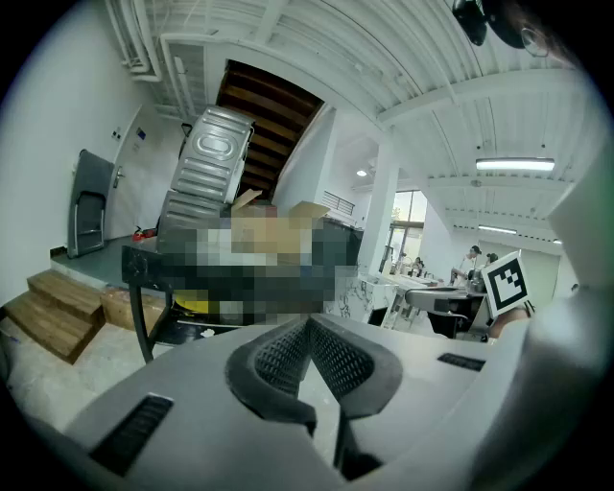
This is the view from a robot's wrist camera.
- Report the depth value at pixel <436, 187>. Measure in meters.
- Depth: 2.575 meters.
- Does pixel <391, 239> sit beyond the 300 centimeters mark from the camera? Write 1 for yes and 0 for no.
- 1
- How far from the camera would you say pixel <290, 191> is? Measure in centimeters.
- Roughly 225.0 centimeters.
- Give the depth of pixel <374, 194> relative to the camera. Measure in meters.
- It's about 1.901 meters away.
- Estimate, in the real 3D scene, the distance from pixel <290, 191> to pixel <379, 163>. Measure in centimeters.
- Estimated: 146.0 centimeters.
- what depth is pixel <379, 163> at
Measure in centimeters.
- About 189.7 centimeters from the camera.
